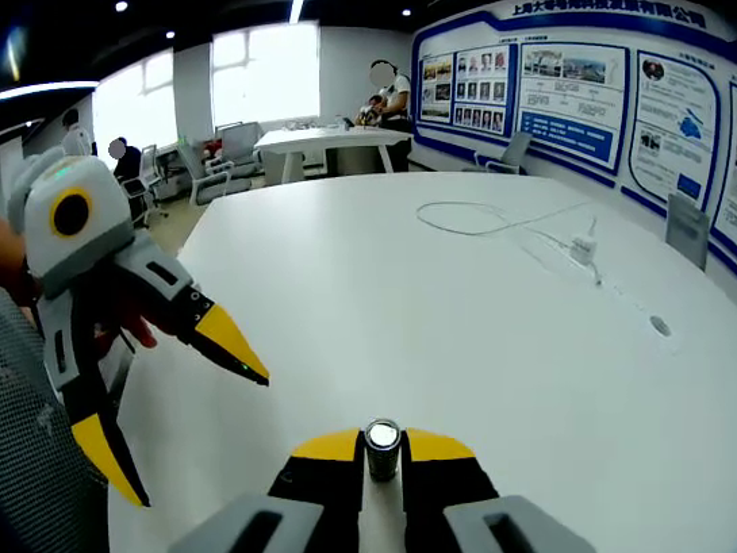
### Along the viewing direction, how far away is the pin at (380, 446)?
0.10 metres.

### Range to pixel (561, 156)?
1.83 metres.

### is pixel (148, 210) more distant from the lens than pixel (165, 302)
Yep.

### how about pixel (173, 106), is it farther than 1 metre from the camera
Yep.

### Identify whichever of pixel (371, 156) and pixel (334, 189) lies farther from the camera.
Pixel (371, 156).

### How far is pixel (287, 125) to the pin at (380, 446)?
4.24 metres.

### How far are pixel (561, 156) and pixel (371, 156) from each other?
1.70 metres.

